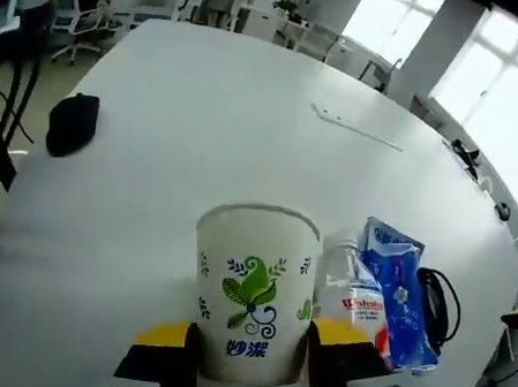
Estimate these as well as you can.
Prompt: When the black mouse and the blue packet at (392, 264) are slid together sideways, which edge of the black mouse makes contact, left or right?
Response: right

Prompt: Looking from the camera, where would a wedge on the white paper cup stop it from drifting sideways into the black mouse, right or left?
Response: left

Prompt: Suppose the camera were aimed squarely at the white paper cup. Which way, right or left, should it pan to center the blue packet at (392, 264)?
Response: right

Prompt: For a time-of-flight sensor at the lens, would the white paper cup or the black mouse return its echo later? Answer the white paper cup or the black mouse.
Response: the black mouse

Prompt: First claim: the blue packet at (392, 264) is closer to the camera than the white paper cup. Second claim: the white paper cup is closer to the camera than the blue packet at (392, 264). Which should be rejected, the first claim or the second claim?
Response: the first claim

